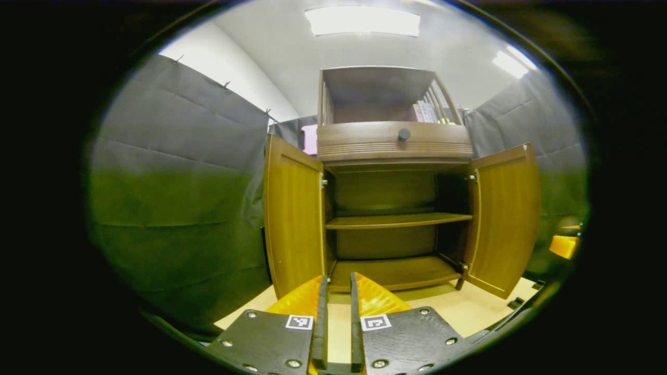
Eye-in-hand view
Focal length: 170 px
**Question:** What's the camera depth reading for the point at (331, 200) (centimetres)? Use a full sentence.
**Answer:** From the lens, the point at (331, 200) is about 83.4 centimetres away.

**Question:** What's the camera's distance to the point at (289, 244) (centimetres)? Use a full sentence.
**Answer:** Along the camera's viewing axis, the point at (289, 244) is 38.1 centimetres out.

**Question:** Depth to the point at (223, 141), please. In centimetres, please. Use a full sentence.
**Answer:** The estimated depth of the point at (223, 141) from the camera is 106.5 centimetres.

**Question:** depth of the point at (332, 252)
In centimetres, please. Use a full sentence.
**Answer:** The point at (332, 252) has a depth from the camera of 77.2 centimetres.

